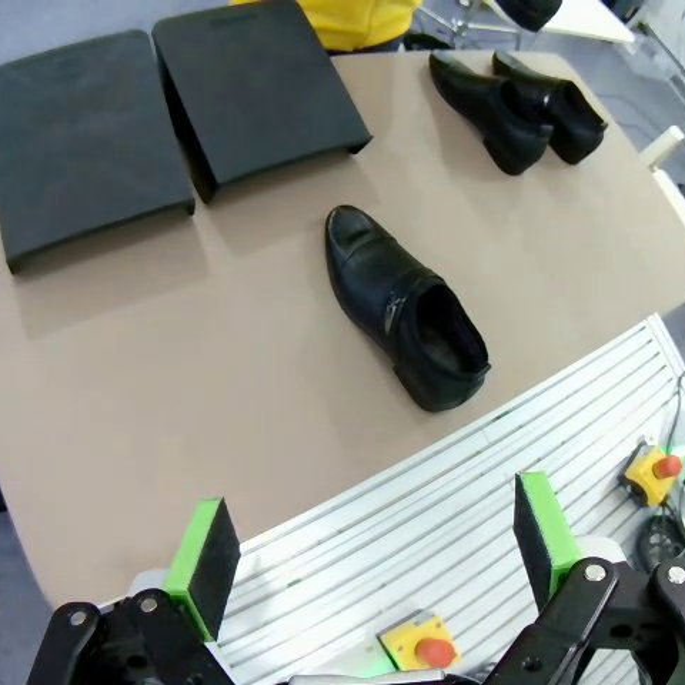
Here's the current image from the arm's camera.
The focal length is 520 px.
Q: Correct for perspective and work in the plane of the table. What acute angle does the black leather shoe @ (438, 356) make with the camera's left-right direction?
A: 56°
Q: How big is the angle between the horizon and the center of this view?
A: 64°
